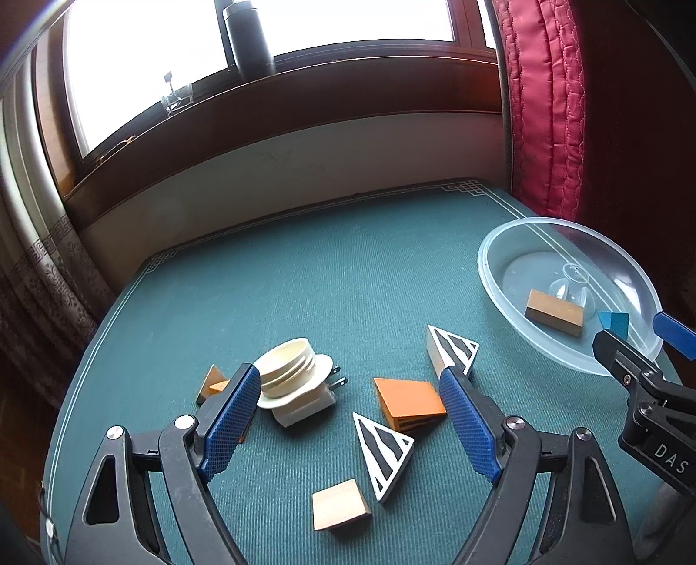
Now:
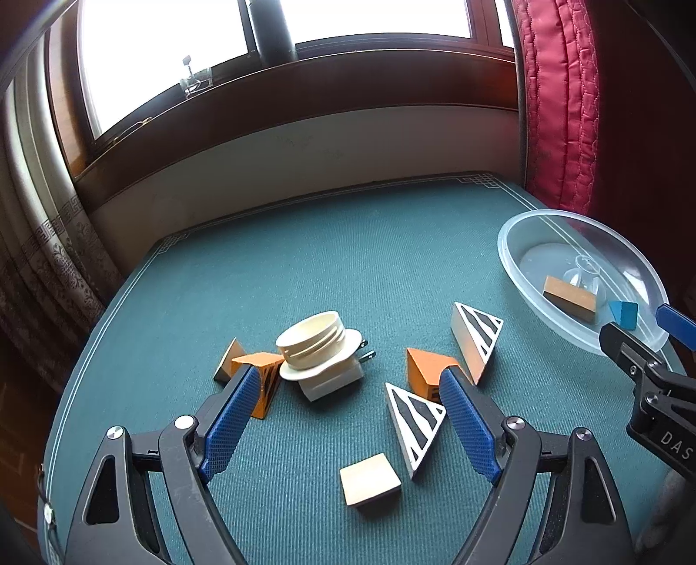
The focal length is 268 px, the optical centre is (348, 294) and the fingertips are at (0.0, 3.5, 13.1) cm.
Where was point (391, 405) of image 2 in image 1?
[358, 435]
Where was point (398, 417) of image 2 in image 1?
[364, 448]
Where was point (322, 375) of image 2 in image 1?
[294, 403]
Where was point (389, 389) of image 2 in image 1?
[356, 419]
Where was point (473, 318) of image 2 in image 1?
[446, 342]
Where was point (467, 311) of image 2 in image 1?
[441, 335]
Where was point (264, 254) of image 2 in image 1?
[245, 274]
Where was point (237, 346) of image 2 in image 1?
[215, 372]
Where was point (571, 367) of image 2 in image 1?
[554, 386]
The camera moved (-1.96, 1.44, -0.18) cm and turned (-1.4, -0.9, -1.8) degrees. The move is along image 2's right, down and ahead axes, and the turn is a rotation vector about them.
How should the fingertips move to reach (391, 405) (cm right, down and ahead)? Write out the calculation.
In image 1: (358, 435)
Lens distortion: too large to triangulate
Depth by eye ≈ 14.6 cm
Right of the camera ≈ 2.5 cm
Down from the camera ≈ 6.5 cm
Offset = (right, down, depth) - fingertips = (2.5, 6.5, 14.6) - (0.0, 3.5, 13.1) = (2.5, 3.0, 1.5) cm
Is that point where the fingertips would close? no
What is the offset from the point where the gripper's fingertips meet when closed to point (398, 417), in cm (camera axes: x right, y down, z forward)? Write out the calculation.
In image 1: (364, 448)
Lens distortion: too large to triangulate
Depth by eye ≈ 13.6 cm
Right of the camera ≈ 2.8 cm
Down from the camera ≈ 6.9 cm
Offset = (right, down, depth) - fingertips = (2.8, 6.9, 13.6) - (0.0, 3.5, 13.1) = (2.8, 3.4, 0.5) cm
Is that point where the fingertips would close? no
